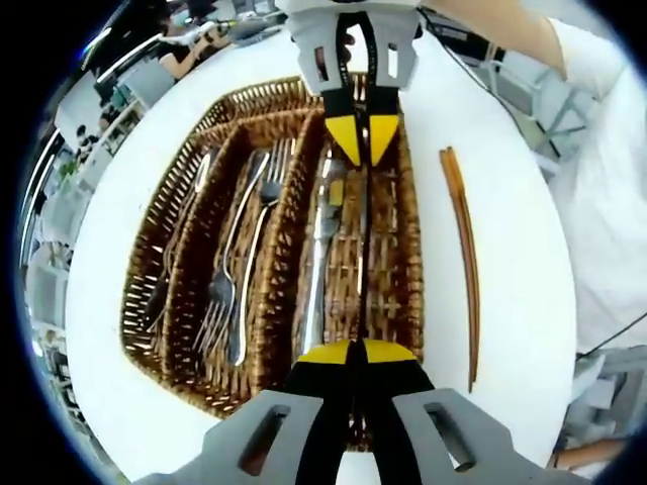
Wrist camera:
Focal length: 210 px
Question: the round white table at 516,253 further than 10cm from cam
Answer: yes

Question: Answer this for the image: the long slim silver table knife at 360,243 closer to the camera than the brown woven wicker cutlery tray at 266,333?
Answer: no

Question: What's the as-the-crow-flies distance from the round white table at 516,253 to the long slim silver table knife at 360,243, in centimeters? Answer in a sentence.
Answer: From the round white table at 516,253 to the long slim silver table knife at 360,243 it is 15.1cm.

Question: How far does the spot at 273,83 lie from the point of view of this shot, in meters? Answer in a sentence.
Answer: The camera sees the spot at 273,83 at a depth of 0.206m.

